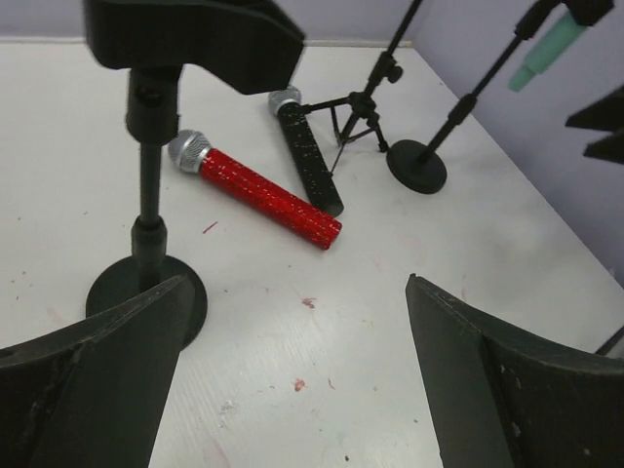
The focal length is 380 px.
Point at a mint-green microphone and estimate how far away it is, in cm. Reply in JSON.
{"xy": [566, 31], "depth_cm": 44.1}
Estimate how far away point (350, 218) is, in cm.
53.2
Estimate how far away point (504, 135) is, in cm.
81.0
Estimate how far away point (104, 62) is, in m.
0.137
